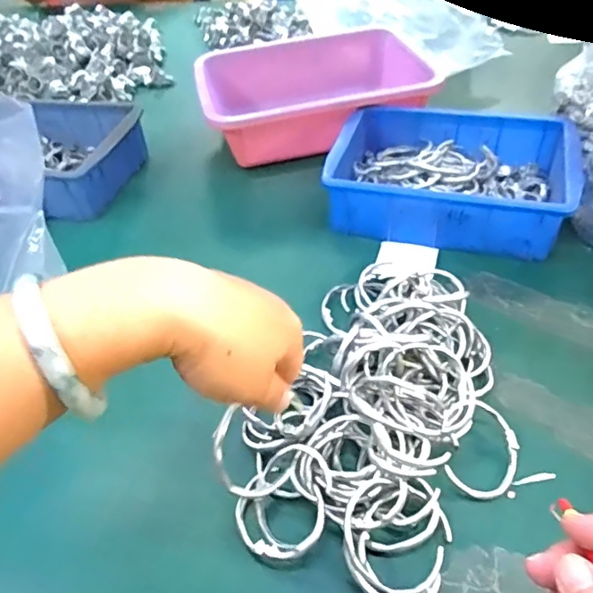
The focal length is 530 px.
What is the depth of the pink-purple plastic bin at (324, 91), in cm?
73.7
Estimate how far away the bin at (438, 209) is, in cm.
58.4
